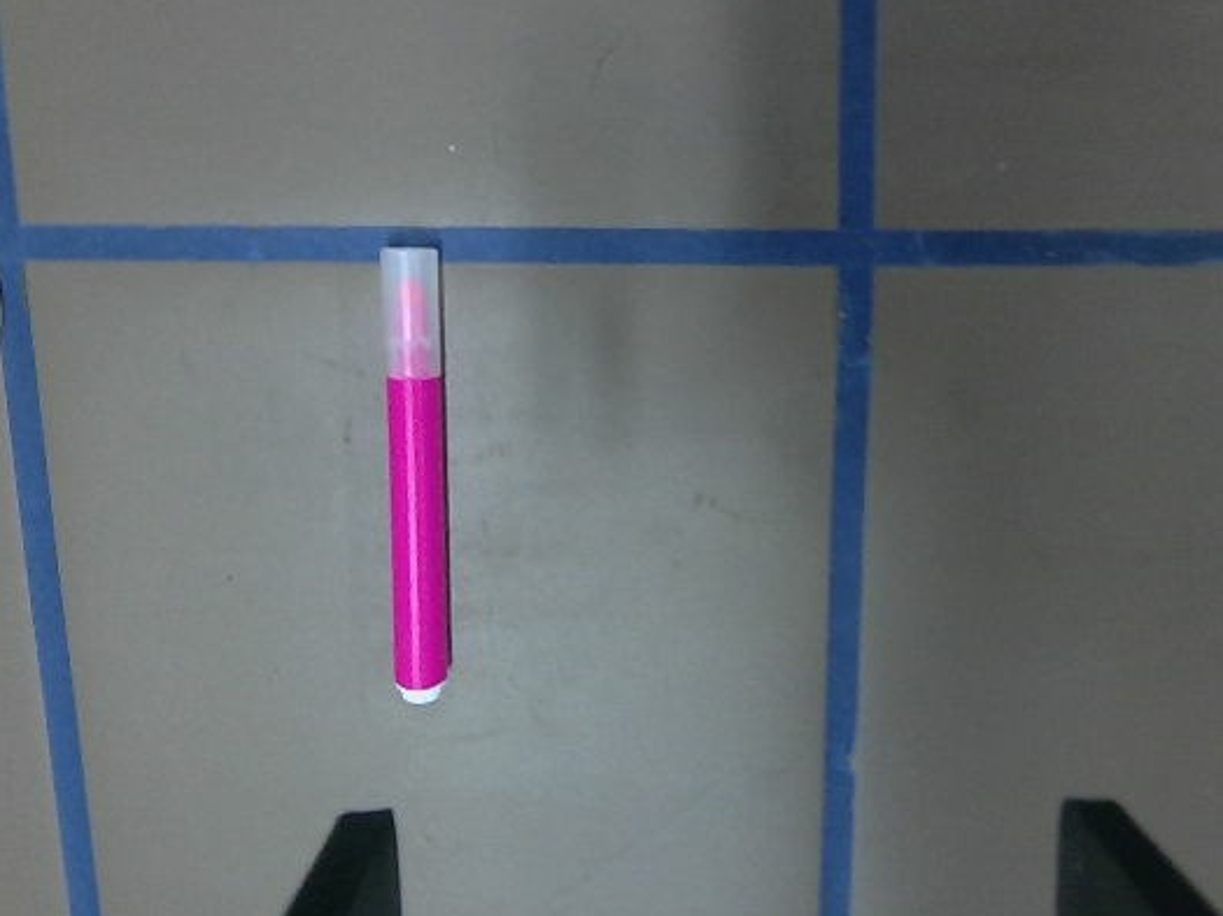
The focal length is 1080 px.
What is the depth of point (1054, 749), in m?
0.34
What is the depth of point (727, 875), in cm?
34.5
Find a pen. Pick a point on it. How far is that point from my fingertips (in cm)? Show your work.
Where the fingertips would meet: at (721, 830), depth ≈ 16.0 cm
Pen: at (411, 269), depth ≈ 29.7 cm
Ahead = object depth - fingertip depth = 29.7 - 16.0 = 13.7 cm
Right of the fingertips ≈ -7.5 cm
Down from the fingertips ≈ -10.5 cm
Straight-line distance = √(ahead² + right² + down²) = √(13.7² + (-7.5)² + (-10.5)²) = 18.8 cm
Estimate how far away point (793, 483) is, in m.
0.32
